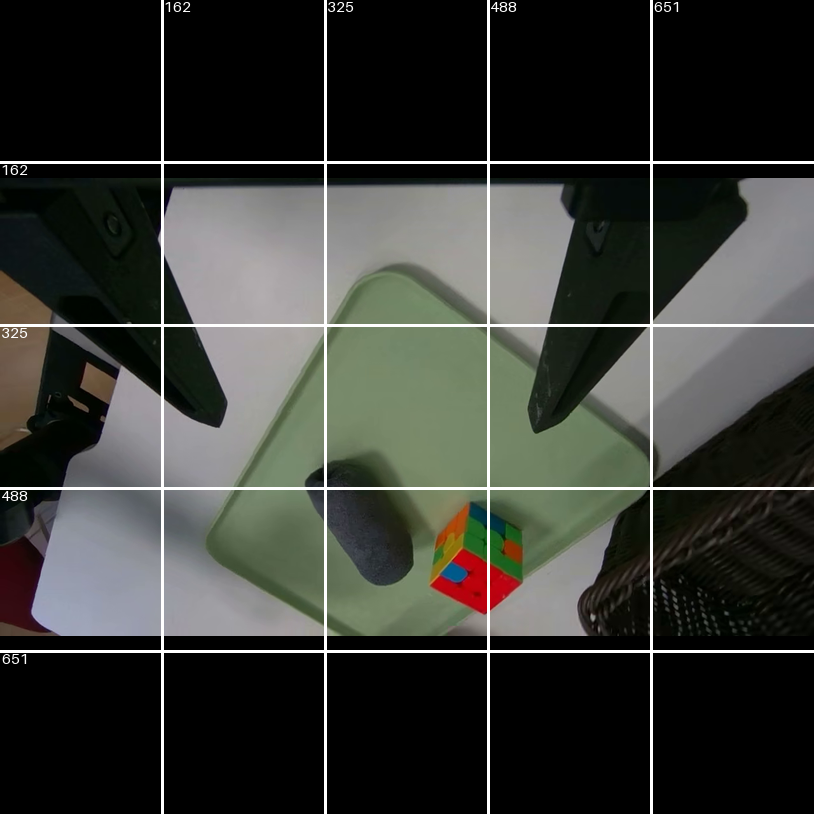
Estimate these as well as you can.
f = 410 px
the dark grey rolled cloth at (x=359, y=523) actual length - 12 centimeters
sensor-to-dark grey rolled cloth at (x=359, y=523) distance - 33 centimeters
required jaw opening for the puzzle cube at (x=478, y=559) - 8 centimeters
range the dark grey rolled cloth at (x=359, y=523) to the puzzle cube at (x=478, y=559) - 10 centimeters
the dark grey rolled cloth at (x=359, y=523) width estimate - 6 centimeters
